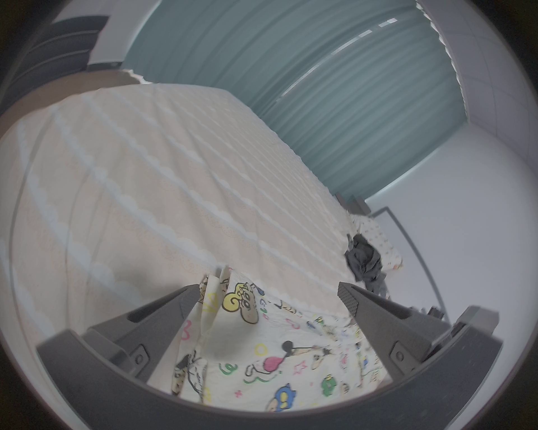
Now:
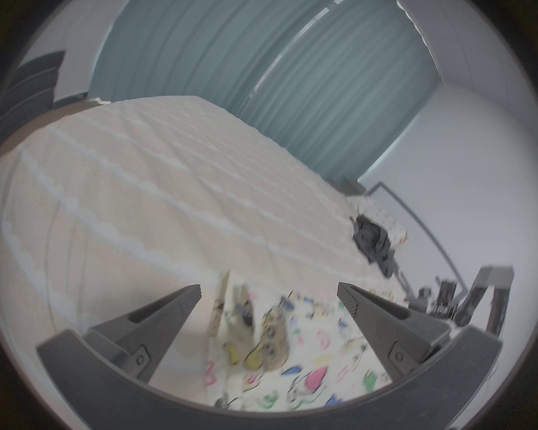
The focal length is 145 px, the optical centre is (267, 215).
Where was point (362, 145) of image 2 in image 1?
[376, 167]
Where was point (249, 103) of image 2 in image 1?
[274, 106]
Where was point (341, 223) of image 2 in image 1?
[337, 238]
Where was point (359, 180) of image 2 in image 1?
[366, 200]
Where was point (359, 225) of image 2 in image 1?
[355, 243]
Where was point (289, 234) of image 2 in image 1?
[280, 237]
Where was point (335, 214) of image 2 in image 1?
[333, 229]
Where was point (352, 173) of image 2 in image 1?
[360, 193]
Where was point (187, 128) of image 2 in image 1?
[210, 123]
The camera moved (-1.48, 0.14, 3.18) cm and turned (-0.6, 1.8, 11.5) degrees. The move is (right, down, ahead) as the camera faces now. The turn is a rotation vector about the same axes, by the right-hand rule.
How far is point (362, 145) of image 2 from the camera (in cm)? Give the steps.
In image 1: (376, 167)
Lens distortion: too large to triangulate
Depth by eye: about 144.9 cm
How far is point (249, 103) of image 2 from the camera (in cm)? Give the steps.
In image 1: (274, 106)
Lens distortion: too large to triangulate
Depth by eye: about 106.3 cm
